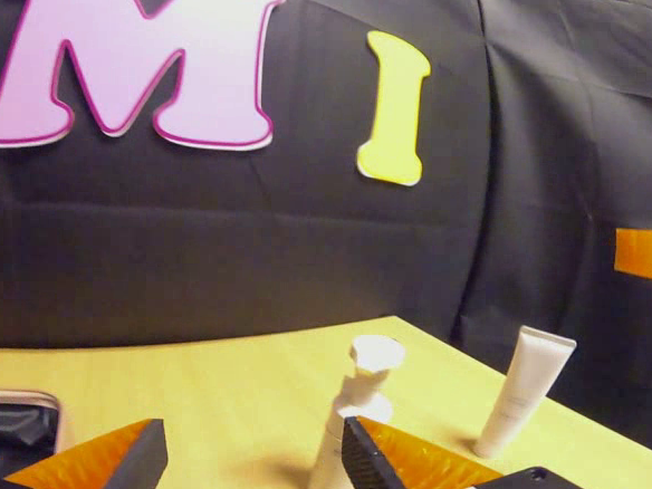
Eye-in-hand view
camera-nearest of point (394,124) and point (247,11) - point (247,11)
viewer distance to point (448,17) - 65.2 centimetres
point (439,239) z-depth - 71.7 centimetres
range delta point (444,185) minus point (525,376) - 38.7 centimetres
